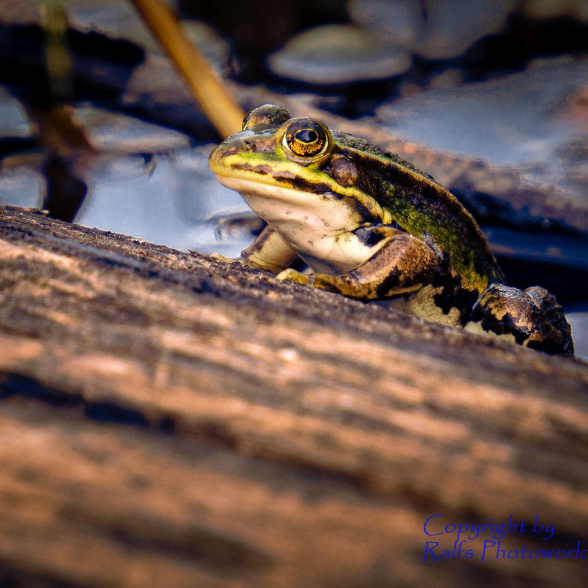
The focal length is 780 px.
closer to camera: the spot at 543,323 or the spot at 224,324?

The spot at 224,324, I think.

closer to camera: the frog at 375,231 or the spot at 113,386?

The spot at 113,386, I think.

Looking at this photo, what's the depth of the spot at 334,186, in cm?

Roughly 13.7 centimeters from the viewpoint.

I want to know how far the spot at 113,386 is from the frog at 375,231. Answer in cm.

Roughly 7.0 centimeters in a straight line.

